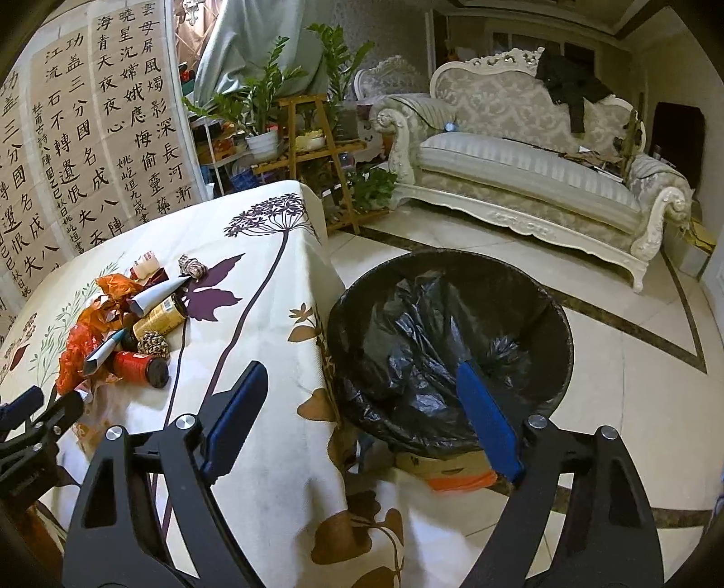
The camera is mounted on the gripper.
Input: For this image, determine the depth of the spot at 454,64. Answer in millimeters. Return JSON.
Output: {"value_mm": 1507}
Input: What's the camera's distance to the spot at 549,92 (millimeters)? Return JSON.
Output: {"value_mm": 1160}
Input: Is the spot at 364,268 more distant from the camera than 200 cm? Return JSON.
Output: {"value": false}
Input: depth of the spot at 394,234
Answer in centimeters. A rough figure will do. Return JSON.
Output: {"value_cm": 150}
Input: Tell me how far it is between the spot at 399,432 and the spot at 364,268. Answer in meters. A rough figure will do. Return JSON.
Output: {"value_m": 1.11}
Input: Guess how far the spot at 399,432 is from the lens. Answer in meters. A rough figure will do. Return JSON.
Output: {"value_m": 0.20}
